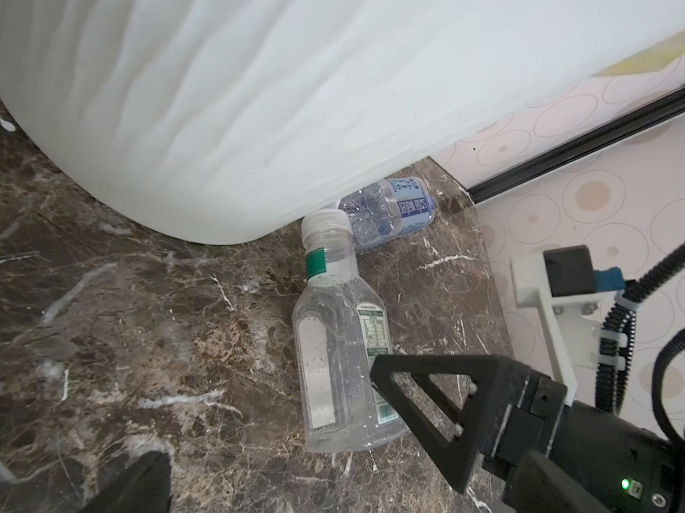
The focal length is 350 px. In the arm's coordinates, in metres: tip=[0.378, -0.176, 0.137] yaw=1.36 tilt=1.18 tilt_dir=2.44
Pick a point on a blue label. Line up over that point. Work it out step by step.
Blue label: pixel (414, 200)
Spot straight below the gripper: (140, 474)
Error right in the image: about 0.191 m
Error up in the image: about 0.238 m
Image right, in the arm's axes = (cos(yaw), sin(yaw)) = (cos(1.36), sin(1.36)) = (0.209, 0.978)
Image up, in the arm's axes = (-sin(yaw), cos(yaw)) = (-0.978, 0.209)
Move = error right * image right + error up * image up = 0.191 * (0.209, 0.978) + 0.238 * (-0.978, 0.209) = (-0.193, 0.237) m
Target = tip + move = (0.378, -0.176) + (-0.193, 0.237) = (0.185, 0.061) m
Length of the move = sqrt((-0.193)^2 + 0.237^2) = 0.306 m
Already lined up (within 0.02 m)? 0.306 >= 0.02, so no
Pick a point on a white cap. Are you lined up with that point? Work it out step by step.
White cap: pixel (327, 219)
Spot straight below the gripper: (140, 474)
Error right in the image: about 0.071 m
Error up in the image: about 0.154 m
Image right, in the arm's axes = (cos(yaw), sin(yaw)) = (cos(1.36), sin(1.36)) = (0.209, 0.978)
Image up, in the arm's axes = (-sin(yaw), cos(yaw)) = (-0.978, 0.209)
Move = error right * image right + error up * image up = 0.071 * (0.209, 0.978) + 0.154 * (-0.978, 0.209) = (-0.136, 0.102) m
Target = tip + move = (0.378, -0.176) + (-0.136, 0.102) = (0.242, -0.074) m
Length of the move = sqrt((-0.136)^2 + 0.102^2) = 0.170 m
Lined up (within 0.02 m)? 0.170 >= 0.02, so no
